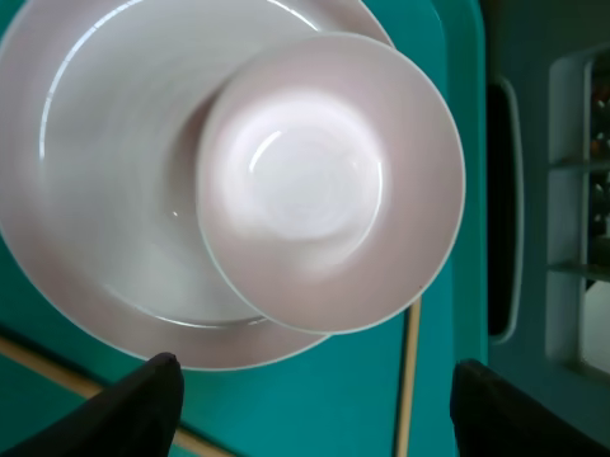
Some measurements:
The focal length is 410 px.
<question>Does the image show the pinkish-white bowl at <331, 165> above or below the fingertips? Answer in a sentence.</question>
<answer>The pinkish-white bowl at <331, 165> appears above the fingertips in the image.</answer>
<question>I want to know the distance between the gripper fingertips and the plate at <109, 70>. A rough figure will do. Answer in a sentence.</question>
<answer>Distance is 15 cm.</answer>
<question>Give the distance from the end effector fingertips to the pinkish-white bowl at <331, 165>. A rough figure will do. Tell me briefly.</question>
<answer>Estimated at 14 cm.</answer>
